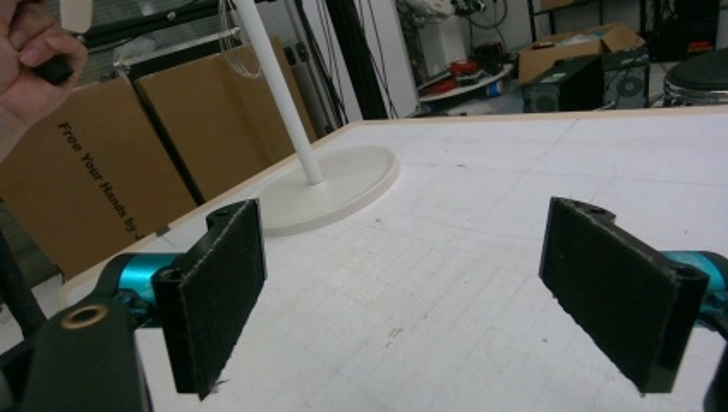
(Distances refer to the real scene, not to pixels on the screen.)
[INFO] d(point (30, 220), point (175, 35)): 1.20 m.
[INFO] depth order point (373, 225) vs point (385, 273) - farther: Point (373, 225).
[INFO] distance from camera to point (270, 129): 2.09 m.
